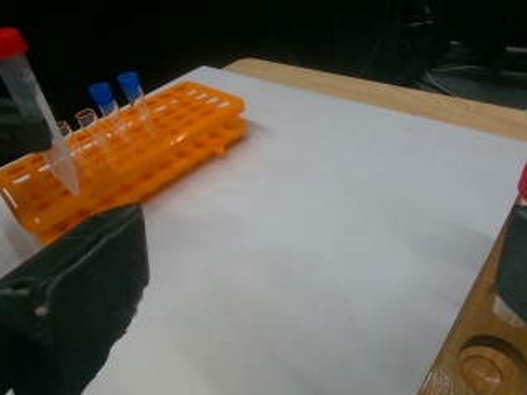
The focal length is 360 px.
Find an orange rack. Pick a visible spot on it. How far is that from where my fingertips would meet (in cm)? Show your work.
Where the fingertips would meet: pixel (312, 217), depth ≈ 11.2 cm
Orange rack: pixel (130, 160), depth ≈ 34.0 cm
Ahead = object depth − fingertip depth = 34.0 − 11.2 = 22.8 cm
Right of the fingertips ≈ -15.5 cm
Down from the fingertips ≈ -4.1 cm
Total distance = √(ahead² + right² + down²) = √(22.8² + (-15.5)² + (-4.1)²) = 27.9 cm
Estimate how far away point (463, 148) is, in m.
0.35
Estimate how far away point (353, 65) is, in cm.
156.8
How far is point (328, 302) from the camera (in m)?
0.25
